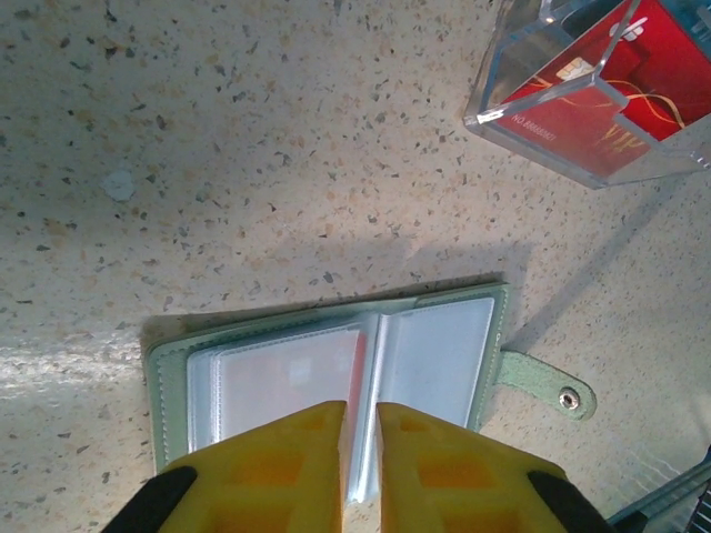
Q: The point at <620, 500> vs the point at <421, 220>, which is nearer the lens?
A: The point at <421, 220>.
Q: By what amount is the point at <121, 284> deeper than the point at <91, 48>?
A: 0.021 meters.
Q: How far does the point at <124, 354> lie from the point of view of this shot?
A: 0.128 meters.
